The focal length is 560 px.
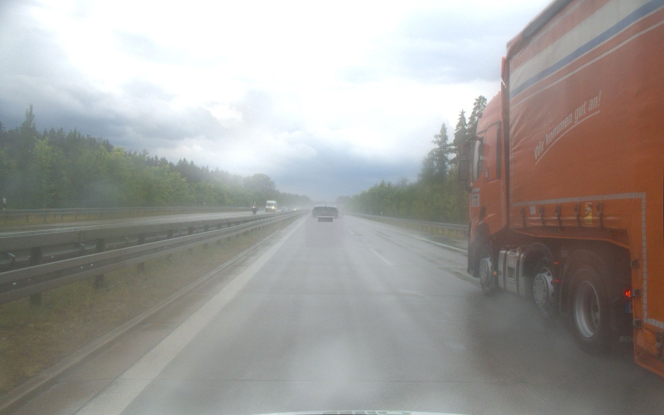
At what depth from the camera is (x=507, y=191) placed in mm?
8804

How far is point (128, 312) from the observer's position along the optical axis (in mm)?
7592

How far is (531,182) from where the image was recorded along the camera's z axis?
773cm

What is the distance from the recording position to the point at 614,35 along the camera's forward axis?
5.65 meters

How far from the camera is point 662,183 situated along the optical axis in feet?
15.9

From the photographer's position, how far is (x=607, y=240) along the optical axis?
5.89 metres

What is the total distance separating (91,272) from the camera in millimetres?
7686

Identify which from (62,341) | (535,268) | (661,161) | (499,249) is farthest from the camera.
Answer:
(499,249)

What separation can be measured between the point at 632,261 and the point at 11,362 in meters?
5.98

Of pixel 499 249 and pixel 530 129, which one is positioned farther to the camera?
pixel 499 249

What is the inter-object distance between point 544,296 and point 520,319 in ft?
1.95

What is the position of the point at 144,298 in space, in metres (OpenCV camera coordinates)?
(-3.04, 1.42, 8.79)

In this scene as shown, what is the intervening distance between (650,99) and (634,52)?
501 millimetres

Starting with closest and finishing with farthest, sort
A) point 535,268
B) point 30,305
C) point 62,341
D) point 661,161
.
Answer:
1. point 661,161
2. point 62,341
3. point 30,305
4. point 535,268

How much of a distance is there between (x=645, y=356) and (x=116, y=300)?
6832 mm

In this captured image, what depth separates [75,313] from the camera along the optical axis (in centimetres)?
724

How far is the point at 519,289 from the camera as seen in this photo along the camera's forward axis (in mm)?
8073

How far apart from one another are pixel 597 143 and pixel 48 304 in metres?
6.85

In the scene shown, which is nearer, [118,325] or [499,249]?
[118,325]

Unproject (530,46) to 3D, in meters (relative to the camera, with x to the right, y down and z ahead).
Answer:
(2.72, -2.12, 7.88)

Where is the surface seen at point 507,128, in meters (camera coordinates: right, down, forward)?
(2.73, -1.15, 8.94)

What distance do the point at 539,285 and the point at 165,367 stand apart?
513cm

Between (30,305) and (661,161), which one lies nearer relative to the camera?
(661,161)
